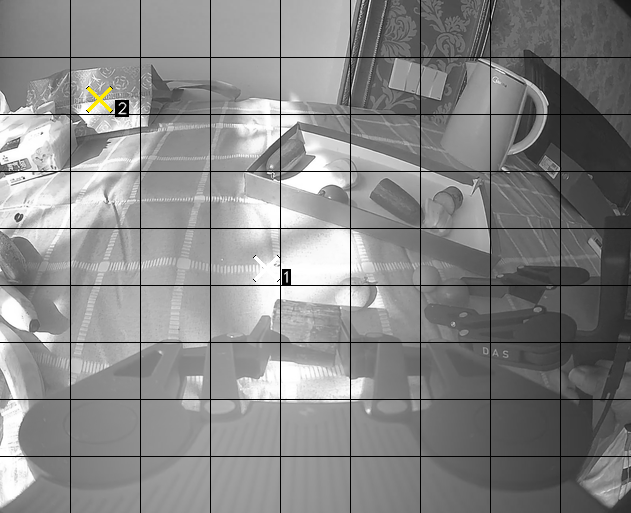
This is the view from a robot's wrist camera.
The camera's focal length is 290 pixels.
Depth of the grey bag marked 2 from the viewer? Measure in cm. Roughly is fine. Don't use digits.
thirty-eight centimetres
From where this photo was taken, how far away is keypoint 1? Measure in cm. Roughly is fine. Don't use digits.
twenty-seven centimetres
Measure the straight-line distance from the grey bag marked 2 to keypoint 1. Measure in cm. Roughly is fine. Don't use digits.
forty-six centimetres
